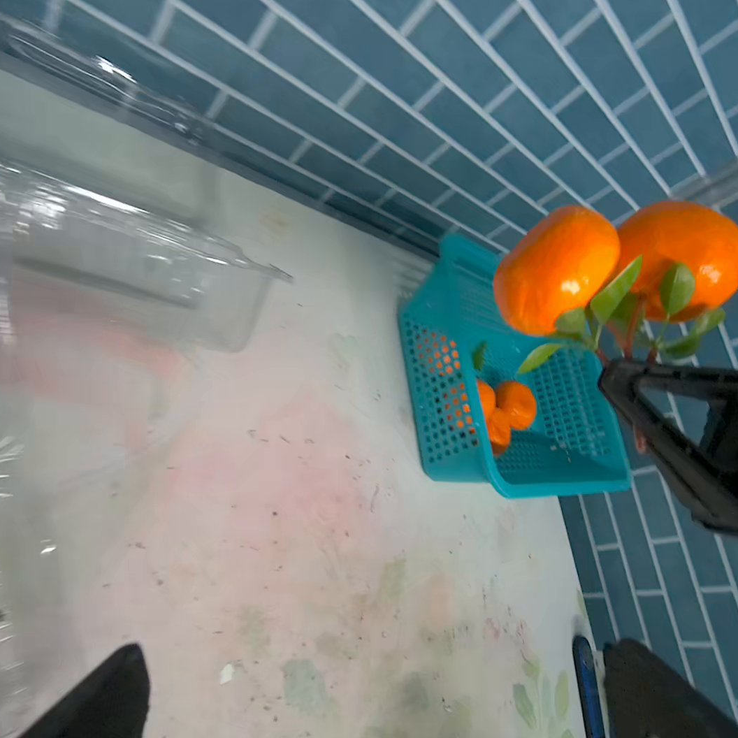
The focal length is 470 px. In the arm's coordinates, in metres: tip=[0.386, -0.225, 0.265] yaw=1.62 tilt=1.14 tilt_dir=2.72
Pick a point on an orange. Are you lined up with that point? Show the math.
Orange: at (558, 266)
Going straight down, the gripper lands at: (57, 641)
Gap right in the image ~ 0.113 m
Gap up in the image ~ 0.151 m
Image right, in the arm's axes = (cos(yaw), sin(yaw)) = (cos(1.62), sin(1.62)) = (-0.049, 0.999)
Image up, in the arm's axes = (-sin(yaw), cos(yaw)) = (-0.999, -0.049)
Move = gap right * image right + gap up * image up = 0.113 * (-0.049, 0.999) + 0.151 * (-0.999, -0.049) = (-0.156, 0.105) m
Target = tip + move = (0.386, -0.225) + (-0.156, 0.105) = (0.230, -0.120) m
Length of the move = sqrt((-0.156)**2 + 0.105**2) = 0.188 m
Lined up (within 0.02 m)? 0.188 >= 0.02, so no
